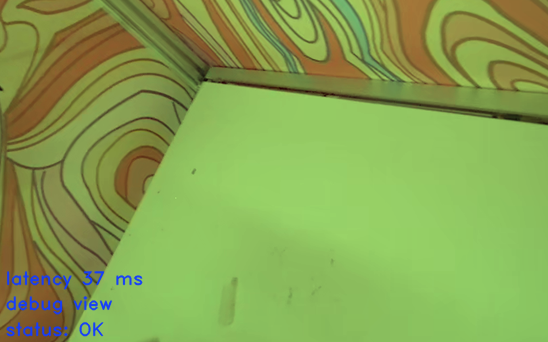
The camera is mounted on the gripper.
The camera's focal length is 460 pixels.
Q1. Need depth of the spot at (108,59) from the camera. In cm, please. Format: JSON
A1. {"answer_cm": 65.8}

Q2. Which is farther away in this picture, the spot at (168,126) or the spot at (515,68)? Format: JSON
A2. {"answer": "spot at (168,126)"}

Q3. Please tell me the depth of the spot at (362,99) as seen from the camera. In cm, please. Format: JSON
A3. {"answer_cm": 54.0}

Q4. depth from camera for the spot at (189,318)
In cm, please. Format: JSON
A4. {"answer_cm": 52.3}

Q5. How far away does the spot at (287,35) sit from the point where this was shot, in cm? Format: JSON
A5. {"answer_cm": 55.0}

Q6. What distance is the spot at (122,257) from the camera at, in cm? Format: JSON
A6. {"answer_cm": 64.0}

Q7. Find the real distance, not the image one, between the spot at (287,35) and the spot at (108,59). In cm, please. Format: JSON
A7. {"answer_cm": 28.7}

